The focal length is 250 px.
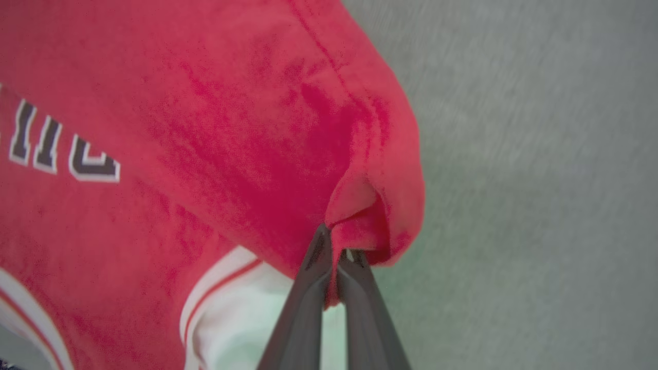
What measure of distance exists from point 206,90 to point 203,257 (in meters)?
0.086

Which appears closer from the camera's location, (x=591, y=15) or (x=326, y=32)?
(x=326, y=32)

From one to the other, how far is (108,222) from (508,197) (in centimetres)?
22.3

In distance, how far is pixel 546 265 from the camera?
15.2cm

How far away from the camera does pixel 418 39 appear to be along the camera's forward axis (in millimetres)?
134

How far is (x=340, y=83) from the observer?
0.118 meters

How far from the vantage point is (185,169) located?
0.425 ft

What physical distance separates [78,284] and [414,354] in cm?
19.9

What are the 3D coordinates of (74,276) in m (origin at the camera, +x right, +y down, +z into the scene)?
(-0.142, 0.051, 0.138)

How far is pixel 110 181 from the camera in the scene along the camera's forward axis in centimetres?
13.4

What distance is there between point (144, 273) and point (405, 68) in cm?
18.0

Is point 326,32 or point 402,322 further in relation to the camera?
point 402,322

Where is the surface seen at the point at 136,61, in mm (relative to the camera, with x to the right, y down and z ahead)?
(-93, -60, 121)

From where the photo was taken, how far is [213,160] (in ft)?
0.422

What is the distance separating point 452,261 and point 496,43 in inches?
4.91

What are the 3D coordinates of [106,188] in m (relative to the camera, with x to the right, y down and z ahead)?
(-0.118, 0.002, 0.134)

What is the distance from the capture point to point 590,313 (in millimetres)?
159

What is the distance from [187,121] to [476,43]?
0.157m

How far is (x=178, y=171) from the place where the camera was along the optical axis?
0.425ft

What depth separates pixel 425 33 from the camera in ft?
0.442
